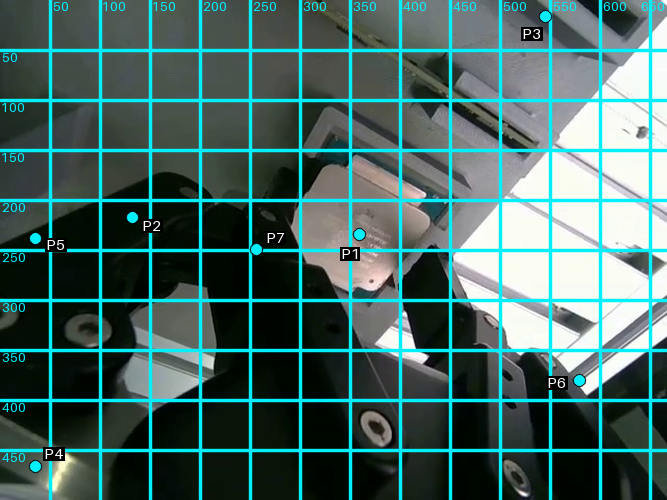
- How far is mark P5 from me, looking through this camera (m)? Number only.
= 0.070
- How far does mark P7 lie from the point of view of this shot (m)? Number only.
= 0.098
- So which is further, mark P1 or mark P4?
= mark P1
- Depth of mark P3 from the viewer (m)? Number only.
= 0.107
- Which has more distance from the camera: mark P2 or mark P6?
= mark P6
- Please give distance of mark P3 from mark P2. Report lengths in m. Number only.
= 0.114
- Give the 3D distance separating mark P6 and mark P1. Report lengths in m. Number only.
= 0.157
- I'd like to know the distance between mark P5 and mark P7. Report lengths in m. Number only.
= 0.043
